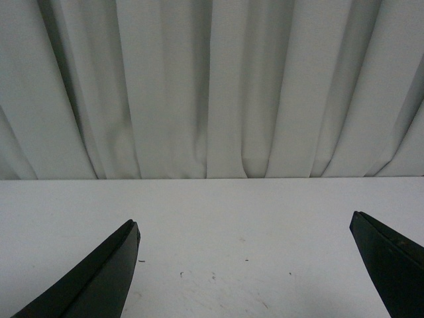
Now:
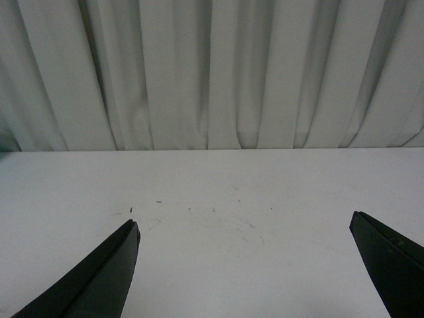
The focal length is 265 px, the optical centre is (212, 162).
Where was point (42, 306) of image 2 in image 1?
on the gripper
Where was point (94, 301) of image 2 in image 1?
on the gripper
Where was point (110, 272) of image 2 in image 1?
on the gripper
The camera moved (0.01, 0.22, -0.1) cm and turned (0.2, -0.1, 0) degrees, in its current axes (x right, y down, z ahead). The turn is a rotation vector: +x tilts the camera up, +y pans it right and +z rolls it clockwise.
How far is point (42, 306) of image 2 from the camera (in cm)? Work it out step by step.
Same point in image 1: it moves with the camera, so can't triangulate
Depth by eye ≈ 6.2 cm
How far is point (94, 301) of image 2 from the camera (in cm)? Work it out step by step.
Same point in image 1: it moves with the camera, so can't triangulate
Depth by eye ≈ 7.1 cm
